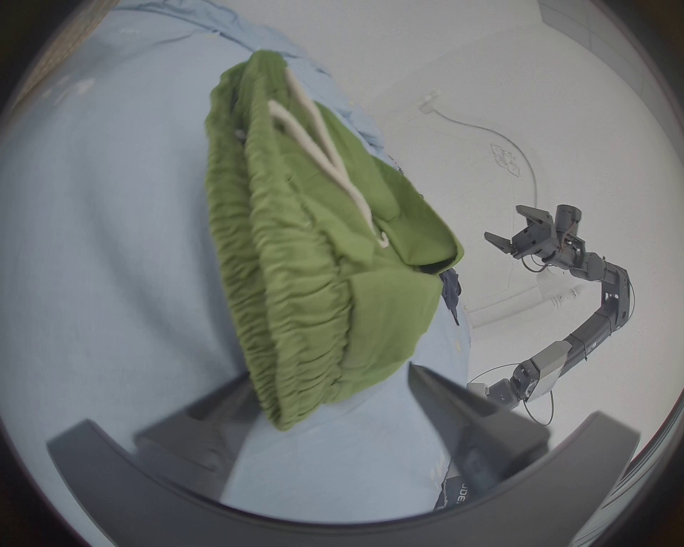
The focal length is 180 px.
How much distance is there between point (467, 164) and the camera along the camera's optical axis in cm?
75.7

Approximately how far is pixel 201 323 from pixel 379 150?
3.121ft

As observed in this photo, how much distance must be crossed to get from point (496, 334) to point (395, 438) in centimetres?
85.6

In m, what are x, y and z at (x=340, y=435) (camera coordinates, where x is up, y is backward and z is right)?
(-0.089, -0.082, -0.001)

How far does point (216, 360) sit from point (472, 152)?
120.6 centimetres

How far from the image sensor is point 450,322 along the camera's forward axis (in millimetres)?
431

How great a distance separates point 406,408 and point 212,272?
0.584 feet

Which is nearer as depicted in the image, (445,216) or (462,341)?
(462,341)

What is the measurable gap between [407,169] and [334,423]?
1.215m

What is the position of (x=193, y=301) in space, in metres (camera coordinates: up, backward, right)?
(-0.011, -0.062, -0.060)

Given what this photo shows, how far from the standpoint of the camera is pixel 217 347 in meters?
0.063

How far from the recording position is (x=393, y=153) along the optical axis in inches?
41.31

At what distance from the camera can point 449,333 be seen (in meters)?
0.373

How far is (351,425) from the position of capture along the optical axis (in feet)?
0.295

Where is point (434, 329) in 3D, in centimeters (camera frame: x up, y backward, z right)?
(-9.5, -28.8, 15.7)

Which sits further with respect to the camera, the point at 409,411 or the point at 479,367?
the point at 479,367

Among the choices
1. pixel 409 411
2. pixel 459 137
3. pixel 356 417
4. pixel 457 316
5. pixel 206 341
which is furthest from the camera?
pixel 459 137

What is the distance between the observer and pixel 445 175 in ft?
2.744

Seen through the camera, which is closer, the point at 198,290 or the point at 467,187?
the point at 198,290

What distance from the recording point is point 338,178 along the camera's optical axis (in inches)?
5.28

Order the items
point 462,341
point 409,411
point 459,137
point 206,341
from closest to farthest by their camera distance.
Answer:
point 206,341, point 409,411, point 462,341, point 459,137

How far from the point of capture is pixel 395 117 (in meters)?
1.044

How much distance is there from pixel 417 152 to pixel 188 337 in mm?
1270
